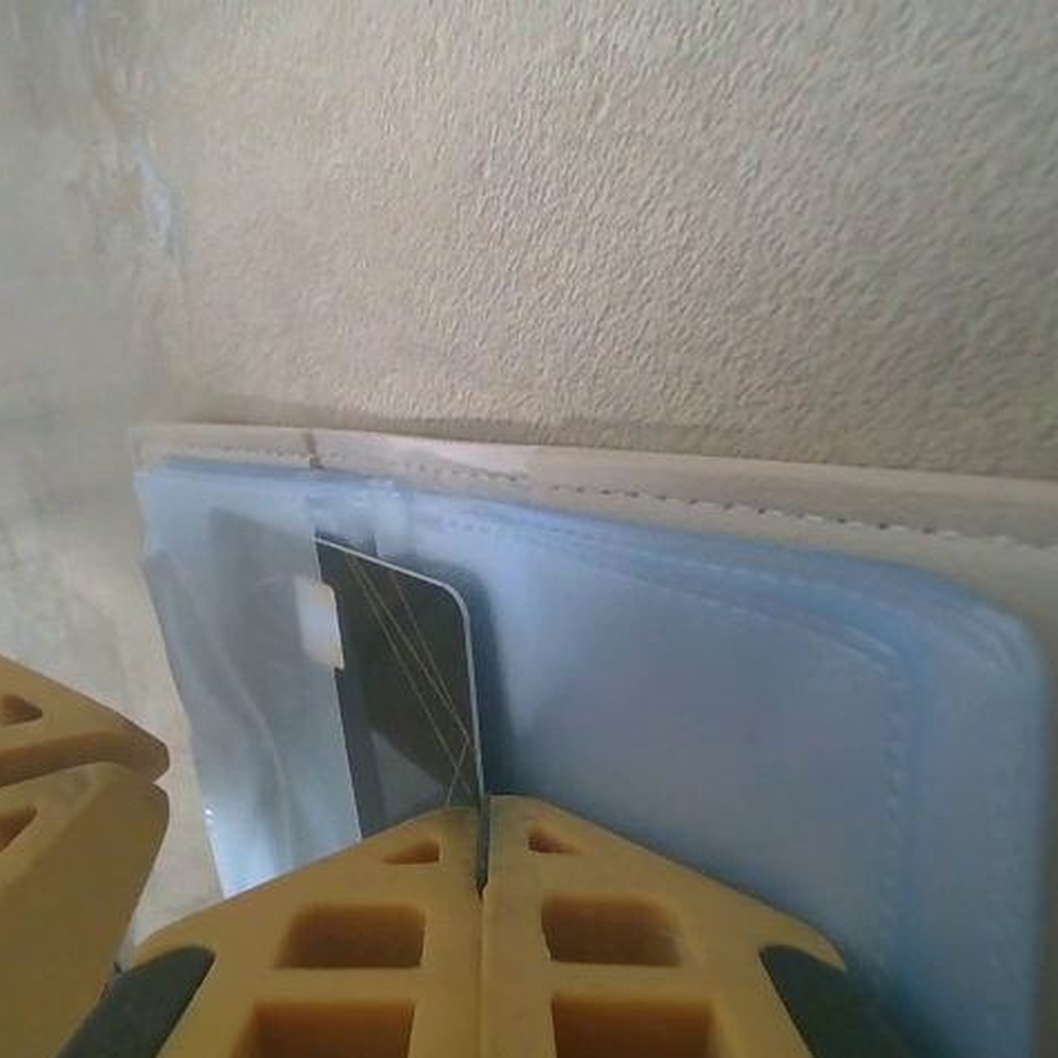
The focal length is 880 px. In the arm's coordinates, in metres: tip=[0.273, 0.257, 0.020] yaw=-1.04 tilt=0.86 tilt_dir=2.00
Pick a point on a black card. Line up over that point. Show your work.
Black card: at (410, 669)
Spot straight below the gripper: (554, 805)
Offset right in the picture: about -0.015 m
Offset up in the picture: about 0.014 m
Picture right, in the arm's axes = (cos(yaw), sin(yaw)) = (cos(-1.04), sin(-1.04)) = (0.506, -0.862)
Picture up, in the arm's axes = (-sin(yaw), cos(yaw)) = (0.862, 0.506)
Move = offset right * picture right + offset up * picture up = -0.015 * (0.506, -0.862) + 0.014 * (0.862, 0.506) = (0.004, 0.020) m
Target = tip + move = (0.273, 0.257) + (0.004, 0.020) = (0.277, 0.277) m
Length of the move = sqrt(0.004^2 + 0.020^2) = 0.02040 m
Already lined up (within 0.02 m)? 0.02040 >= 0.02, so no
